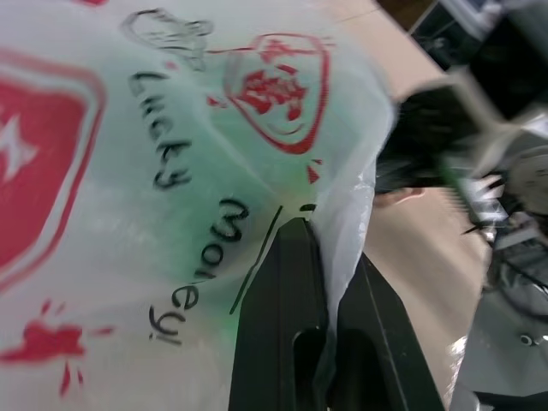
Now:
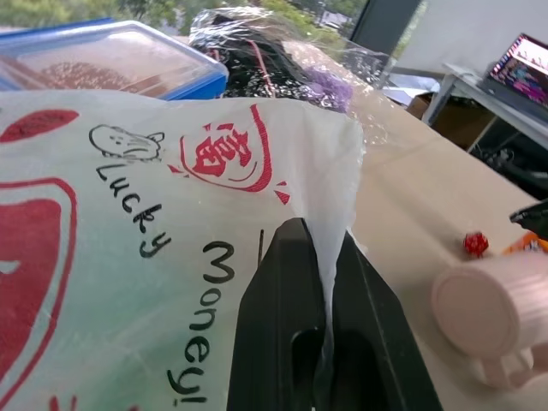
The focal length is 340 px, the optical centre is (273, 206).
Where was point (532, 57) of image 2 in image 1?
out of view
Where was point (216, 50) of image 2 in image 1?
out of view
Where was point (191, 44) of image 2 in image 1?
out of view
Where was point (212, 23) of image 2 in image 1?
out of view
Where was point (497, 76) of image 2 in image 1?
out of view
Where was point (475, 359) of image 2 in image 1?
hidden
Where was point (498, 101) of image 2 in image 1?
out of view
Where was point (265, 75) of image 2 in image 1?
out of view
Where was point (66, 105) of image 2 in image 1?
out of view
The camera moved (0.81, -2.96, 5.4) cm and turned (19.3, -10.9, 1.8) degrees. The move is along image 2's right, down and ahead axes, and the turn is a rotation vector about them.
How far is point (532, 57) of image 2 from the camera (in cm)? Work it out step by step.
In image 1: out of view, so can't triangulate
Depth ≈ 127.0 cm
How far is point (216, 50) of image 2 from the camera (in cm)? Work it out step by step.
In image 1: out of view, so can't triangulate
Depth ≈ 42.6 cm
